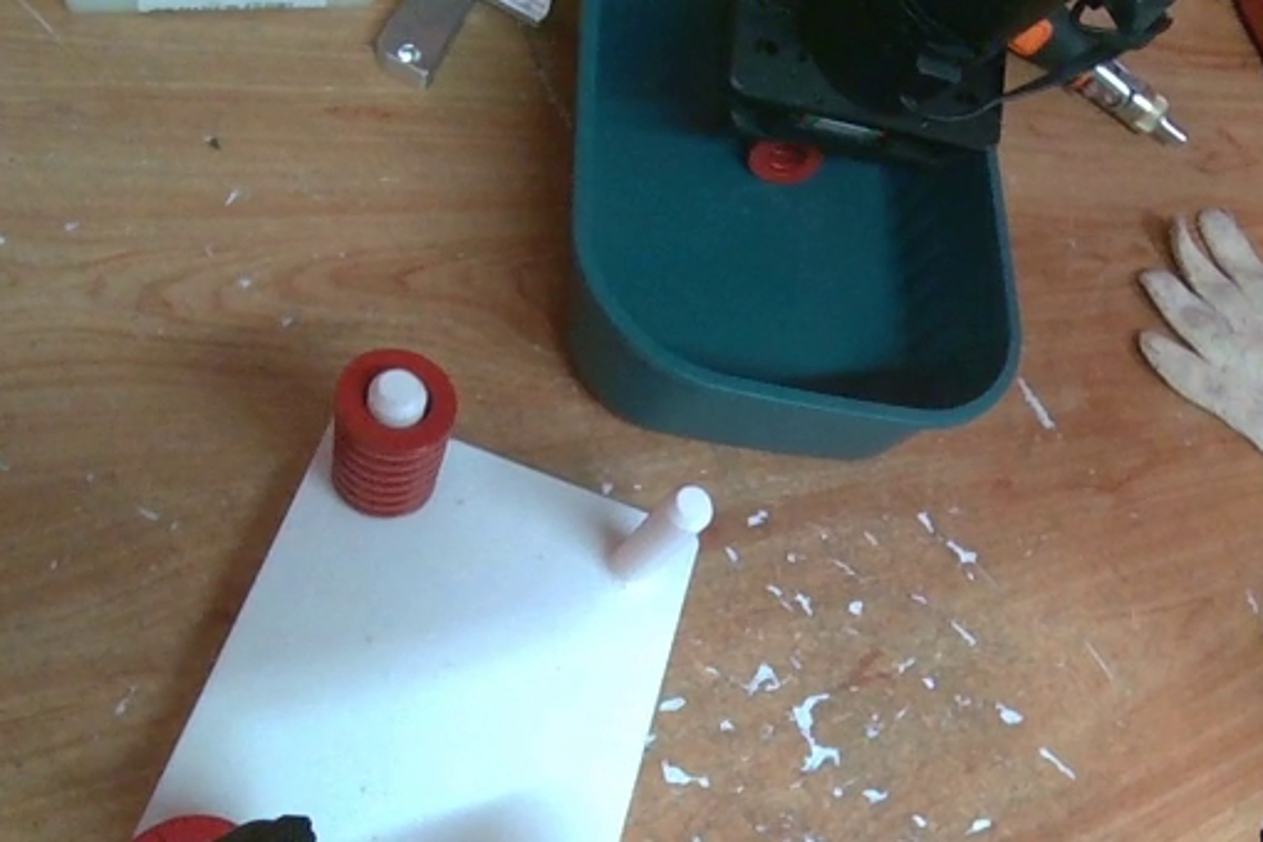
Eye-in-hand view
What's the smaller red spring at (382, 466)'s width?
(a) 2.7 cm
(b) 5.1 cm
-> a
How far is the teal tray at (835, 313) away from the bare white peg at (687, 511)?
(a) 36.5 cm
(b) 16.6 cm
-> b
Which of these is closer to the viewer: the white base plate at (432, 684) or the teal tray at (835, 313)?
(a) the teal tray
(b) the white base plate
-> b
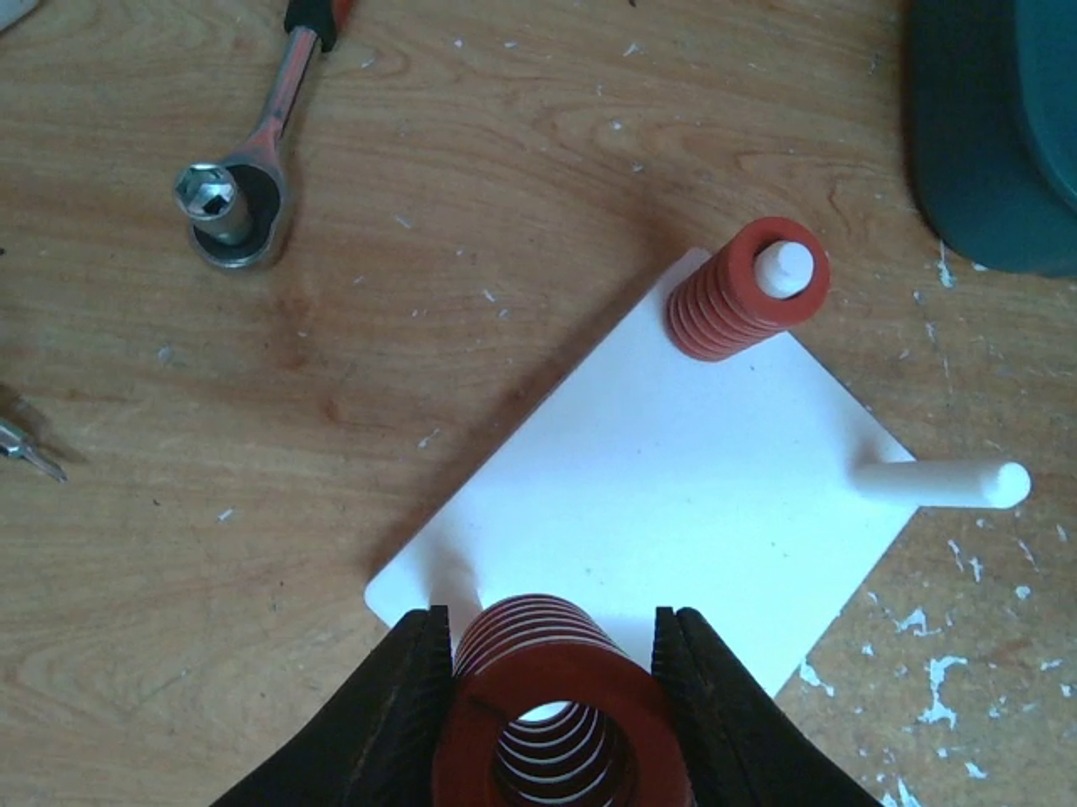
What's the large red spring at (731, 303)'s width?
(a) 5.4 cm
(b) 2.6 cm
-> b
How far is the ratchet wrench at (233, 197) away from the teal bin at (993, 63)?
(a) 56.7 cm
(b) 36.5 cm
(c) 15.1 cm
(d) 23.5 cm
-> d
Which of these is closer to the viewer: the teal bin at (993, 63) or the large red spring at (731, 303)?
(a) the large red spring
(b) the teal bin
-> a
